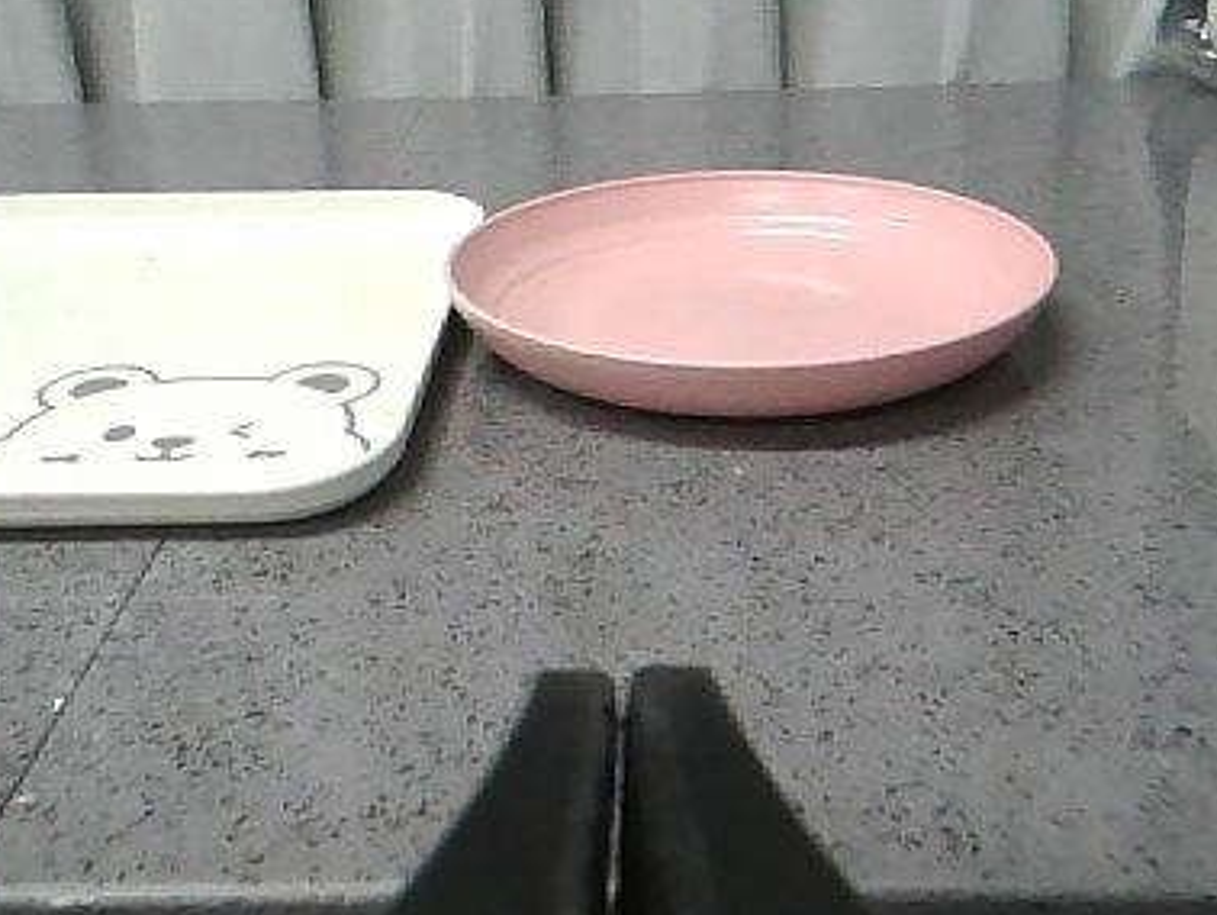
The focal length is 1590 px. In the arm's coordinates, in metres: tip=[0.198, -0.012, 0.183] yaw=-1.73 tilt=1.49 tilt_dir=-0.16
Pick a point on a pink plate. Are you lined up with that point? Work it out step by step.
Pink plate: at (706, 291)
Spot straight below the gripper: below the image
Offset right in the image: about 0.028 m
Offset up in the image: about 0.416 m
Image right, in the arm's axes = (cos(yaw), sin(yaw)) = (cos(-1.73), sin(-1.73)) = (-0.159, -0.987)
Image up, in the arm's axes = (-sin(yaw), cos(yaw)) = (0.987, -0.159)
Move = offset right * image right + offset up * image up = 0.028 * (-0.159, -0.987) + 0.416 * (0.987, -0.159) = (0.406, -0.094) m
New position = tip + move = (0.198, -0.012) + (0.406, -0.094) = (0.604, -0.106) m
Distance to move = sqrt(0.406^2 + (-0.094)^2) = 0.417 m
Lined up (within 0.02 m)? 0.417 >= 0.02, so no
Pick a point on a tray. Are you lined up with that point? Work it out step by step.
Tray: at (207, 356)
Spot straight below the gripper: below the image
Offset right in the image: about -0.136 m
Offset up in the image: about 0.374 m
Image right, in the arm's axes = (cos(yaw), sin(yaw)) = (cos(-1.73), sin(-1.73)) = (-0.159, -0.987)
Image up, in the arm's axes = (-sin(yaw), cos(yaw)) = (0.987, -0.159)
Move = offset right * image right + offset up * image up = -0.136 * (-0.159, -0.987) + 0.374 * (0.987, -0.159) = (0.391, 0.075) m
New position = tip + move = (0.198, -0.012) + (0.391, 0.075) = (0.589, 0.063) m
Distance to move = sqrt(0.391^2 + 0.075^2) = 0.398 m
Lined up (within 0.02 m)? 0.398 >= 0.02, so no
